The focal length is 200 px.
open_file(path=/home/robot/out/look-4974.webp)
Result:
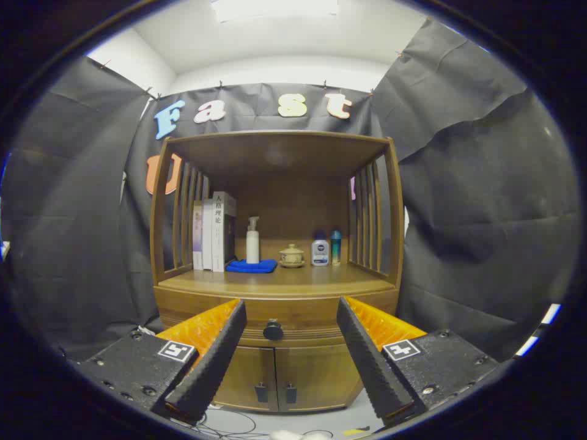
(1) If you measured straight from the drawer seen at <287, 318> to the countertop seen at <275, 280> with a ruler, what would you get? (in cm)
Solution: 14.7
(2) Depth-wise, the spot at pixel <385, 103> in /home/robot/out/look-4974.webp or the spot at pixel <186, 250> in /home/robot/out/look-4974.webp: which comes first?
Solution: spot at pixel <186, 250> in /home/robot/out/look-4974.webp
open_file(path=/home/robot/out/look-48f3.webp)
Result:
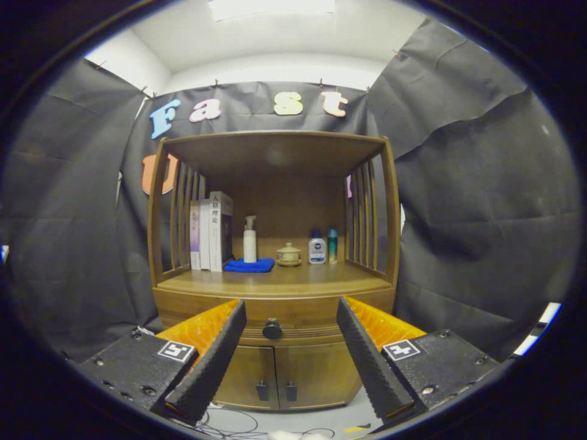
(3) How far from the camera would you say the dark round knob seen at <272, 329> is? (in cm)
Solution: 30.2
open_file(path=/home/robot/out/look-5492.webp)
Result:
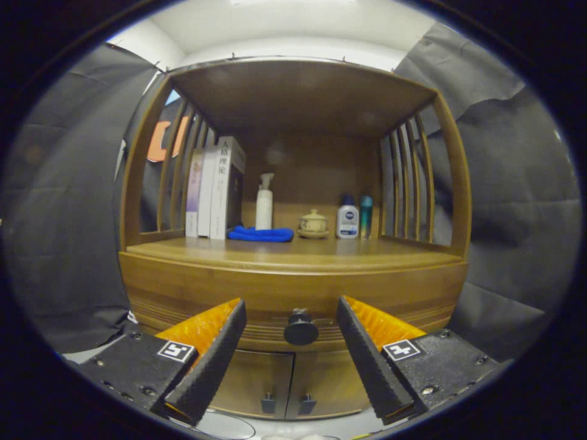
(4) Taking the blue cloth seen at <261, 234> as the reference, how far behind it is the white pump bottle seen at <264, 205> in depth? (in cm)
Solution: 9.3
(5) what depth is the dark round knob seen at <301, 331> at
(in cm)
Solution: 16.7
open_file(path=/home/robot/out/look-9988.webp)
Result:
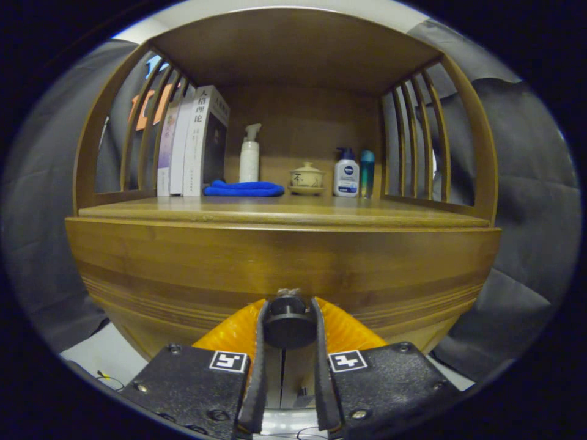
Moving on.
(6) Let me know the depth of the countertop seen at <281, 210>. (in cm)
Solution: 16.8
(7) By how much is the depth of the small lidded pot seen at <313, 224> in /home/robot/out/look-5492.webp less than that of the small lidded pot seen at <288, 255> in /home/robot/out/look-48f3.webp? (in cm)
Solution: 14.2
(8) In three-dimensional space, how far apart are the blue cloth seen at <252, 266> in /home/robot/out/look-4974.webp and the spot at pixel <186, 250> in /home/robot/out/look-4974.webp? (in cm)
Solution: 20.6
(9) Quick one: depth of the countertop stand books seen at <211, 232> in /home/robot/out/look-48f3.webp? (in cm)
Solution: 54.2
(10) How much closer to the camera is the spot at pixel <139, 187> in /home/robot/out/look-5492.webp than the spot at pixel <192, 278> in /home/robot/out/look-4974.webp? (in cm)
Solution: 19.5
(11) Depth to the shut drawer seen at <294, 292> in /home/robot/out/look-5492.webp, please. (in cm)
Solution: 21.1
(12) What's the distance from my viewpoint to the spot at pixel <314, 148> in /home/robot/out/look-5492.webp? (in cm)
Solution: 57.2
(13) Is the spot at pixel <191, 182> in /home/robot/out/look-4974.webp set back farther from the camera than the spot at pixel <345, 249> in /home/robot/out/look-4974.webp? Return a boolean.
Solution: false
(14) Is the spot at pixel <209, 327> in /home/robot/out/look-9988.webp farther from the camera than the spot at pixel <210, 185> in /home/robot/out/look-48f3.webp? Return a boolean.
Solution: false
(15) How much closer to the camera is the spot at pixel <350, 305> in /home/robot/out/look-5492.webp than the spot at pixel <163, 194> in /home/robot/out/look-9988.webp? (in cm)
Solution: 19.0
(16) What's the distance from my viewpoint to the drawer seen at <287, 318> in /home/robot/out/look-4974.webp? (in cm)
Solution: 34.3
